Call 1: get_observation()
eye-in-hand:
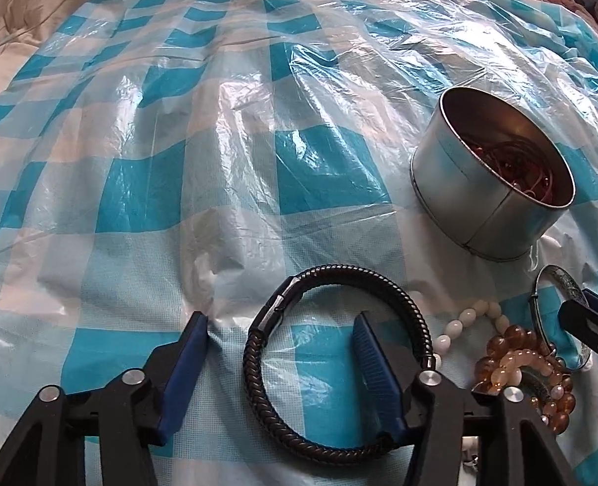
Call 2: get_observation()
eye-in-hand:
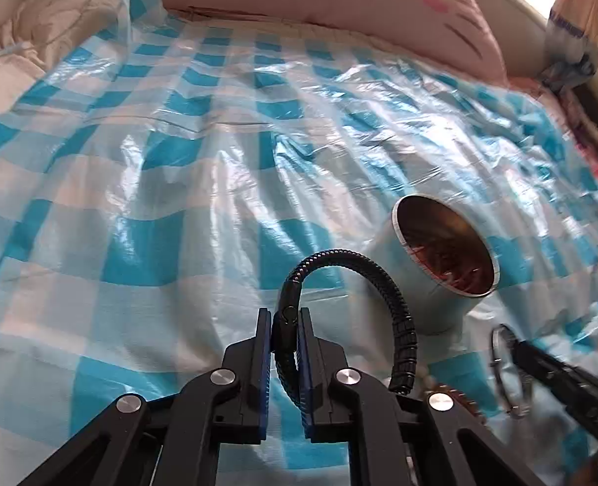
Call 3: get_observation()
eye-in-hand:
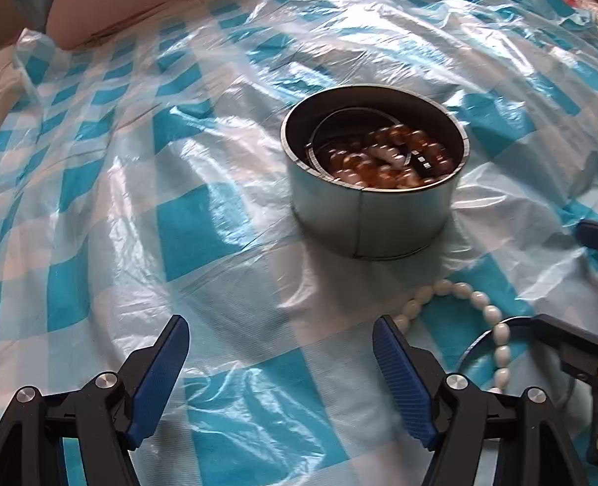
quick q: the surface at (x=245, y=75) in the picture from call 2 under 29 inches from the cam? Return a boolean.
True
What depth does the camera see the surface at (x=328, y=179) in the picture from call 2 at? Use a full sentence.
From the lens, the surface at (x=328, y=179) in the picture from call 2 is about 10.7 inches away.
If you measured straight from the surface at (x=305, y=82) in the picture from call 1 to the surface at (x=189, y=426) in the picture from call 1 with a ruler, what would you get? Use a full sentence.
Measured point to point, the surface at (x=305, y=82) in the picture from call 1 and the surface at (x=189, y=426) in the picture from call 1 are 8.3 inches apart.
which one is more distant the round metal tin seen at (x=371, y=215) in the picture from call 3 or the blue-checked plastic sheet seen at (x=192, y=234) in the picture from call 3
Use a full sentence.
Looking at the round metal tin seen at (x=371, y=215) in the picture from call 3 and the blue-checked plastic sheet seen at (x=192, y=234) in the picture from call 3, the one further back is the blue-checked plastic sheet.
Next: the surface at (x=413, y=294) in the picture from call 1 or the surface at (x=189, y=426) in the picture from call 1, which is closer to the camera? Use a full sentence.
When the surface at (x=413, y=294) in the picture from call 1 and the surface at (x=189, y=426) in the picture from call 1 are compared by distance to the camera, the closer is the surface at (x=189, y=426) in the picture from call 1.
